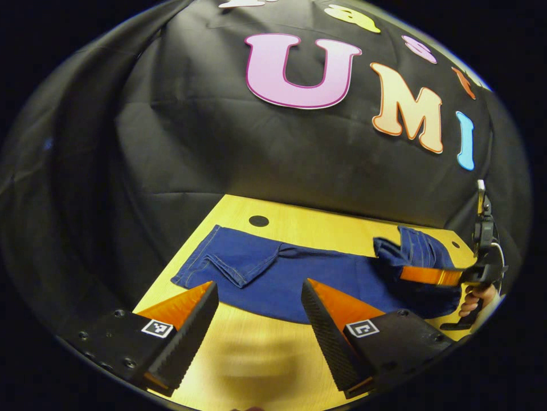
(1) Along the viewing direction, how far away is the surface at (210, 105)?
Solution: The surface at (210, 105) sits about 42.6 centimeters away.
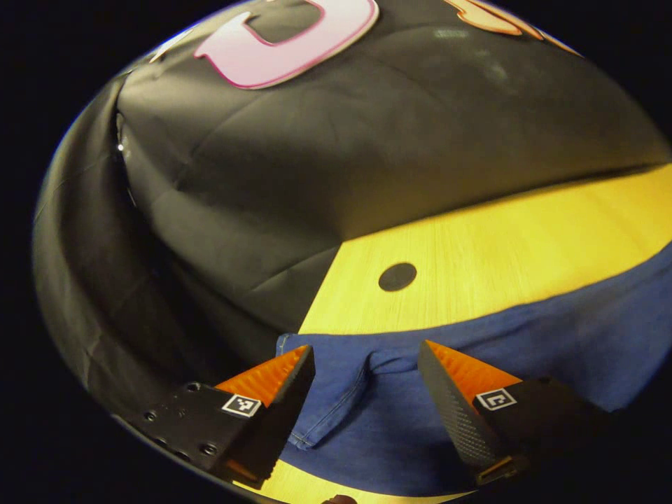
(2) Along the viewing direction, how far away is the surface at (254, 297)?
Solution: The surface at (254, 297) sits about 54.7 centimeters away.
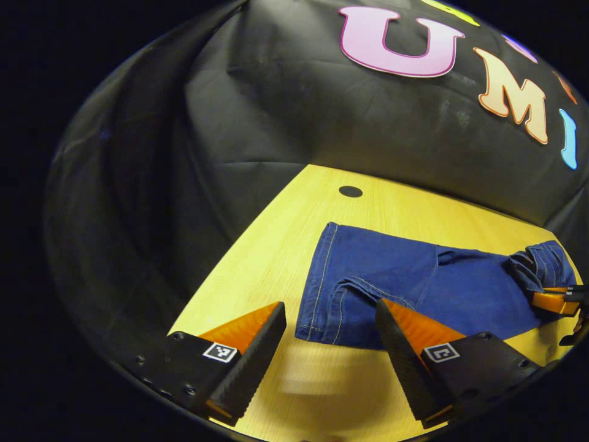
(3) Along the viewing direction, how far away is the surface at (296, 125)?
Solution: The surface at (296, 125) sits about 45.7 centimeters away.
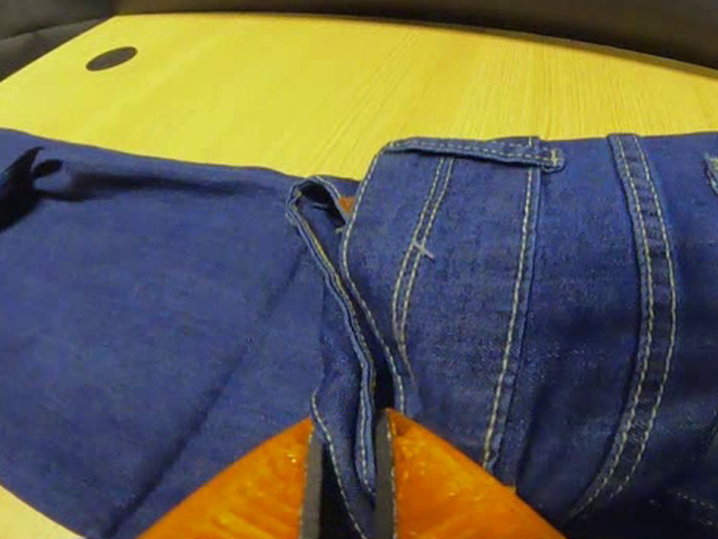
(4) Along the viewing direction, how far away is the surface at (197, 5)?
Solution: The surface at (197, 5) sits about 47.3 centimeters away.
